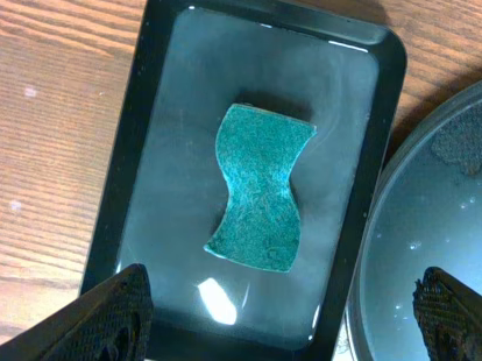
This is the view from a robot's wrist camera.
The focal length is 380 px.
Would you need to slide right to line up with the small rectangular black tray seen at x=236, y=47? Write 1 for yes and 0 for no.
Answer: 0
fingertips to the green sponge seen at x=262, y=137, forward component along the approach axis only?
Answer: Approx. 17.9 cm.
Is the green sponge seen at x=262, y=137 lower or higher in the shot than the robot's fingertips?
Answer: Higher.
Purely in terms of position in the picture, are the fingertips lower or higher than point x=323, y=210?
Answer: Lower.
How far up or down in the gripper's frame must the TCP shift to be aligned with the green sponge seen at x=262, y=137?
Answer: 3.9 cm down.
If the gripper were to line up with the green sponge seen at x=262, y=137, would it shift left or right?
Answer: Left.
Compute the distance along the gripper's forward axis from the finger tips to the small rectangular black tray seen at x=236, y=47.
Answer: Approx. 23.6 cm.
